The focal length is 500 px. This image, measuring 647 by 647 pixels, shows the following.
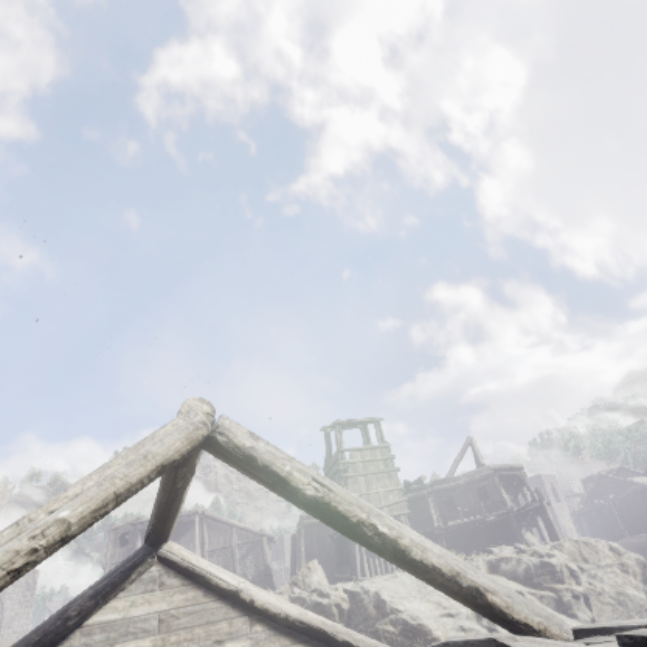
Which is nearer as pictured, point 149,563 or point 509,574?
point 149,563

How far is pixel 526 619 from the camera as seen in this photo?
20.9ft

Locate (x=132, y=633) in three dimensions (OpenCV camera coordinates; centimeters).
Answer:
(-293, 486, 902)

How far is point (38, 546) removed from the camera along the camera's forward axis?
194 inches

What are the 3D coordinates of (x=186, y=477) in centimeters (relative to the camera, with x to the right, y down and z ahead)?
(-187, 214, 769)

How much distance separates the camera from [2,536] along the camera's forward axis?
193 inches

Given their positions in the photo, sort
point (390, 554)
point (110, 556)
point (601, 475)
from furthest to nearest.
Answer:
point (601, 475) > point (110, 556) > point (390, 554)

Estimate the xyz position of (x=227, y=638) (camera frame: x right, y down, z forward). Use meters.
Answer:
(-1.52, 5.25, 9.44)

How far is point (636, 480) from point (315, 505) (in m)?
69.1

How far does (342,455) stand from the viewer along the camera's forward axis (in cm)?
2999

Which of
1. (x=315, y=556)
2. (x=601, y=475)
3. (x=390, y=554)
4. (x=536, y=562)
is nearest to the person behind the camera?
(x=390, y=554)

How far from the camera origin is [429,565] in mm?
6254

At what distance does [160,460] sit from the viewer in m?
5.66

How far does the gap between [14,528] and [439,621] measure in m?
17.4

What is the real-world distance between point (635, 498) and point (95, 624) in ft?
222

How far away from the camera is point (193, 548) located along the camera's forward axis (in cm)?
4546

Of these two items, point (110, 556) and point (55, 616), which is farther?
point (110, 556)

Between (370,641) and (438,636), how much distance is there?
862cm

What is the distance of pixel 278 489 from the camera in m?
6.18

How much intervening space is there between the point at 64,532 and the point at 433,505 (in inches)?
1360

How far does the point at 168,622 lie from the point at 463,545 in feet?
97.7

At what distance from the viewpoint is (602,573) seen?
24.1 m

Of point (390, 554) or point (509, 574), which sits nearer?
point (390, 554)
